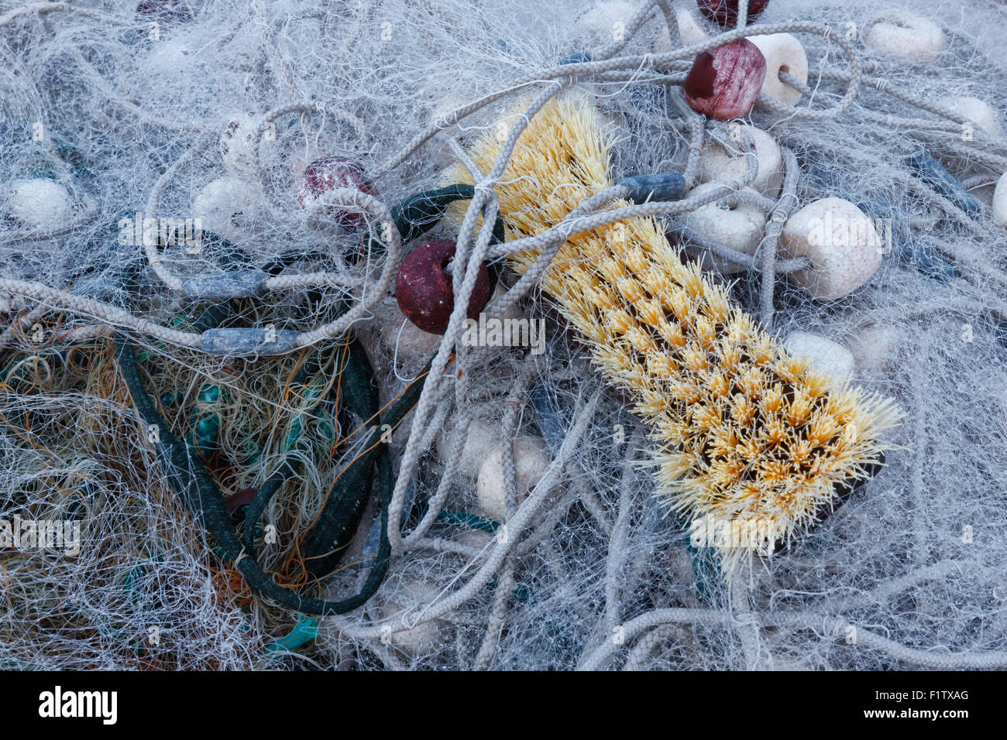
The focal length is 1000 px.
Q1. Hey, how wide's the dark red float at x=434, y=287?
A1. 52 mm

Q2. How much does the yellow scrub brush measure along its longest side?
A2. 273 mm

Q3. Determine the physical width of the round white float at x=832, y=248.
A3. 59 mm

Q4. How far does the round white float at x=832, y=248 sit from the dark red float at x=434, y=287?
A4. 241 mm

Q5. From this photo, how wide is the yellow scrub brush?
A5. 73 mm

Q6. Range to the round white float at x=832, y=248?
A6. 600 mm

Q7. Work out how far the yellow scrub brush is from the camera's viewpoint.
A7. 543 mm

